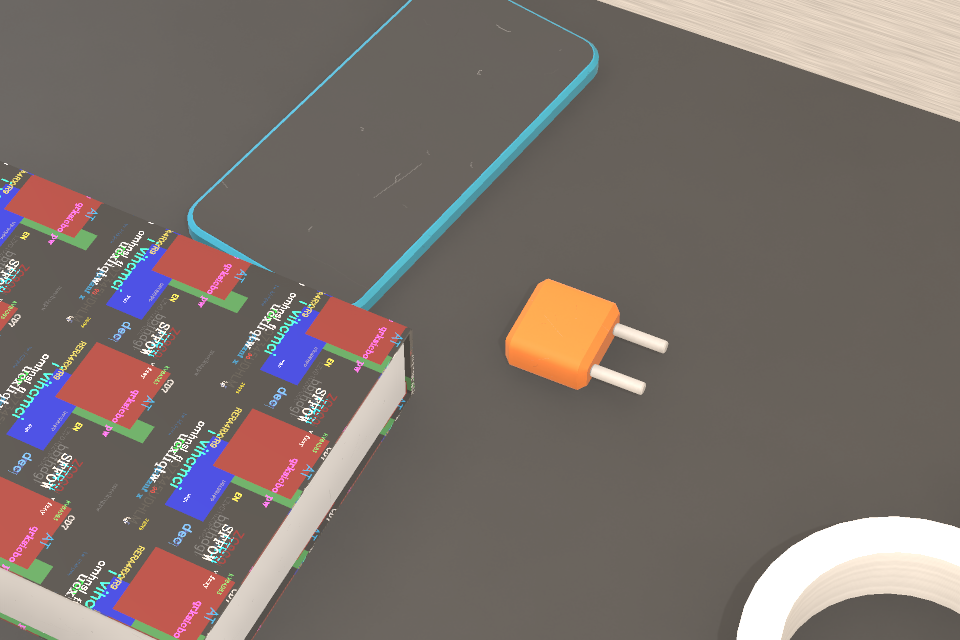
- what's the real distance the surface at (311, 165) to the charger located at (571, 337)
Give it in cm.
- 12.1 centimeters
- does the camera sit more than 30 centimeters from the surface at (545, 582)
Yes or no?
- yes
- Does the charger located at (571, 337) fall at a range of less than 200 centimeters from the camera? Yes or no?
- yes
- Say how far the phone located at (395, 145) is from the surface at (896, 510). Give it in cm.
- 22.2 centimeters
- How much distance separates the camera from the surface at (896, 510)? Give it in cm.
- 80.9 centimeters
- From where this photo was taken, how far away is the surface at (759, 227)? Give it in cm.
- 88.2 centimeters
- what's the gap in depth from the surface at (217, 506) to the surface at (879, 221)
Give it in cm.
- 11.6 centimeters
